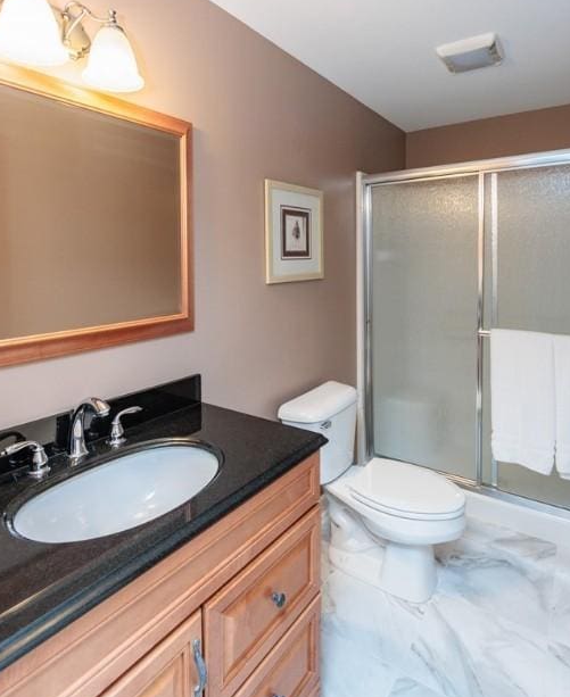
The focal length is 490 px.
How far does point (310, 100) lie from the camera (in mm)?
2299

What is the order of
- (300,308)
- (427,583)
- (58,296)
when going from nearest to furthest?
1. (58,296)
2. (427,583)
3. (300,308)

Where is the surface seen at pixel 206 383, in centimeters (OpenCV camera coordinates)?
(-28, 13, 179)

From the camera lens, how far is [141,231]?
1.53 metres

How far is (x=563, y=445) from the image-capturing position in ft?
7.04

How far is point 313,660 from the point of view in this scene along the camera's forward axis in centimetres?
133

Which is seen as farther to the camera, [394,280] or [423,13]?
[394,280]

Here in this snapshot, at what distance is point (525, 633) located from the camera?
1717 mm

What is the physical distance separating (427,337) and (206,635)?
207 cm

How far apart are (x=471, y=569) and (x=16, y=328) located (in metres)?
1.99

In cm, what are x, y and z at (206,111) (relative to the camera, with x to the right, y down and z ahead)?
(-27, -81, 174)

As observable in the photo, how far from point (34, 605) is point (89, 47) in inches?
52.2

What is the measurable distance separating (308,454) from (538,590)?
4.65ft

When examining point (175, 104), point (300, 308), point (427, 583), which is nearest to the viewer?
point (175, 104)

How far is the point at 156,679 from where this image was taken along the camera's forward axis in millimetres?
849

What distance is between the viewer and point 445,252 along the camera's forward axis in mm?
2563

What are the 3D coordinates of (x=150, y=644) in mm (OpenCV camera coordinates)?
(-228, 506, 836)

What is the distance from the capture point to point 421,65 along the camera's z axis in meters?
2.23

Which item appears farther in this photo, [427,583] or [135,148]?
[427,583]

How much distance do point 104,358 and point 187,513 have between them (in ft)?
2.20

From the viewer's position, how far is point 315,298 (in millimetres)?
2426

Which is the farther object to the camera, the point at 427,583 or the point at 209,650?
the point at 427,583

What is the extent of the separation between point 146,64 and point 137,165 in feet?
1.00
